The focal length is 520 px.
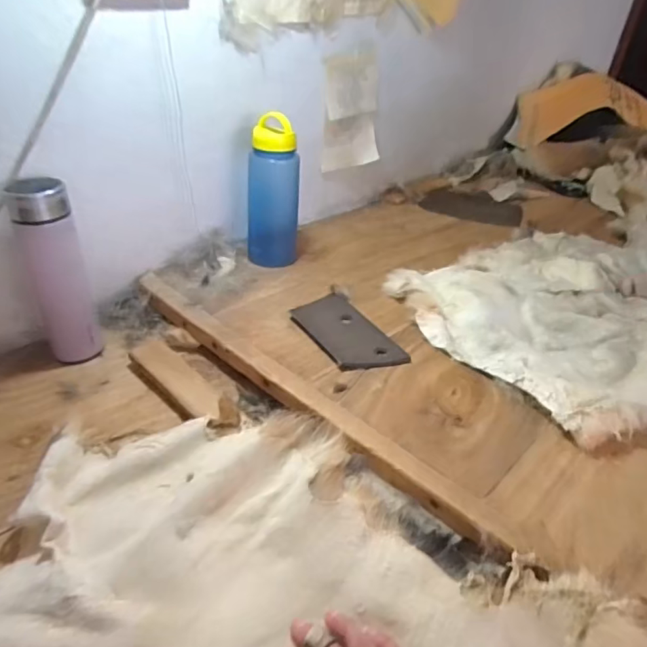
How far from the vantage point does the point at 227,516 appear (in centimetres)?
47.7

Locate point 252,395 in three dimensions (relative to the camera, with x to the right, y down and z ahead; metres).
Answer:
(-0.085, 0.087, 0.628)

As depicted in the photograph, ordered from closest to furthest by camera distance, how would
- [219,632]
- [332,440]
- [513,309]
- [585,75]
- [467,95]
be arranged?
[219,632] < [332,440] < [513,309] < [467,95] < [585,75]

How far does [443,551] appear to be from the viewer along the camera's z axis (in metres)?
0.44

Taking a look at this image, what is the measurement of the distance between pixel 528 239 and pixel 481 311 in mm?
314

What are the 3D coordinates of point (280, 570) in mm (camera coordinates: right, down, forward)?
(-36, 208, 440)

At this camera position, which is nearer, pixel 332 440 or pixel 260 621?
pixel 260 621

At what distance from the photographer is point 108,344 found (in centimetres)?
69.7

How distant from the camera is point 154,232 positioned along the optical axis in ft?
2.49

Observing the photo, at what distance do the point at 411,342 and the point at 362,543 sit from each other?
0.952ft

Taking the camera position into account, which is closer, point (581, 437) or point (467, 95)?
point (581, 437)

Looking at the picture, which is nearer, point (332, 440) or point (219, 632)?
point (219, 632)

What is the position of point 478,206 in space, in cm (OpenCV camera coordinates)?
(32.0, -24.1, 107.8)

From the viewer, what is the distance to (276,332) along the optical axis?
677mm

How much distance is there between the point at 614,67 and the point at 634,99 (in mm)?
278

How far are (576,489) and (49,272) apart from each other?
0.61 metres

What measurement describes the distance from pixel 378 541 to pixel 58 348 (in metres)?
0.46

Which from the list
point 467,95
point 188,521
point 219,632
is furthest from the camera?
point 467,95

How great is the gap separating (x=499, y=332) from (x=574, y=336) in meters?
0.11

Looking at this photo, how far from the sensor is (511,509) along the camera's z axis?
0.47 meters

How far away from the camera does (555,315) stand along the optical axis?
726 mm

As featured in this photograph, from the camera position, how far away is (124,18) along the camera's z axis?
0.59 metres

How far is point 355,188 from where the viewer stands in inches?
40.06
